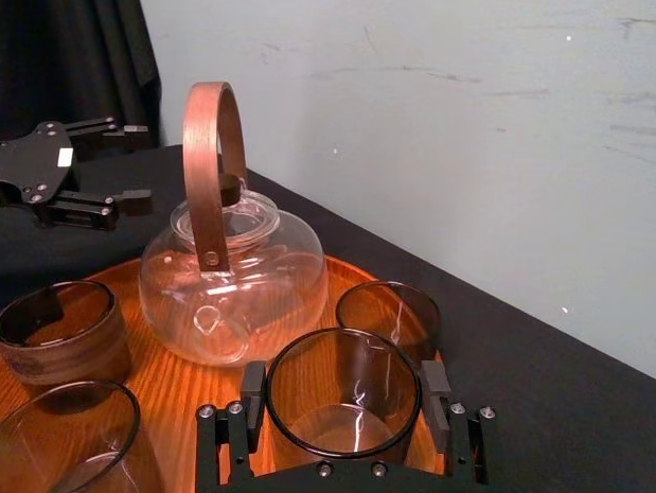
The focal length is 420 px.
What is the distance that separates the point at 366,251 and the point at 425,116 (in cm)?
14.7

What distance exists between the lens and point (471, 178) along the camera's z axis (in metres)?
0.364

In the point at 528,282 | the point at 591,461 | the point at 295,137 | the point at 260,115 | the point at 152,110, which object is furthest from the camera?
the point at 152,110

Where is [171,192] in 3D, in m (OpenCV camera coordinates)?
(-0.222, -0.076, 0.590)

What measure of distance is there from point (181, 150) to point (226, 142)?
1.586ft

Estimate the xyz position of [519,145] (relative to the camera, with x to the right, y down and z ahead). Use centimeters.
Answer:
(14.8, -7.8, 32.1)

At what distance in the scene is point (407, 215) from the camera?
1.438 feet

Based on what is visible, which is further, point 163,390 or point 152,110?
point 152,110

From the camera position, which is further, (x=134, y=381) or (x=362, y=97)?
(x=362, y=97)

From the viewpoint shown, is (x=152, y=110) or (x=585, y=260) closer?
(x=585, y=260)

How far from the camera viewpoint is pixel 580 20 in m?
0.266

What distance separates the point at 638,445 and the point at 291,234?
25.3 centimetres

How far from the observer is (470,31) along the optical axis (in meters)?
0.324

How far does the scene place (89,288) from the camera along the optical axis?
11.58 inches

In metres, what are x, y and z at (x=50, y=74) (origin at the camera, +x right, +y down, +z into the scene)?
(-0.539, -0.334, 0.807)

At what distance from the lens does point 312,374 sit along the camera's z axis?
7.86 inches

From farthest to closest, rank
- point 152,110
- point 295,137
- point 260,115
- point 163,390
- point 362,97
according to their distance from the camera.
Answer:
1. point 152,110
2. point 260,115
3. point 295,137
4. point 362,97
5. point 163,390

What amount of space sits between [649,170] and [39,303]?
1.344ft

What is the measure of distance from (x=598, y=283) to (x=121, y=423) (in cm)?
33.0

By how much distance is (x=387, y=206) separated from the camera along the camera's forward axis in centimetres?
45.7

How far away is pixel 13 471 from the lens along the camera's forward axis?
0.192m

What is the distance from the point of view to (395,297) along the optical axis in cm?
28.5

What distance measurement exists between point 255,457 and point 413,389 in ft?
0.375
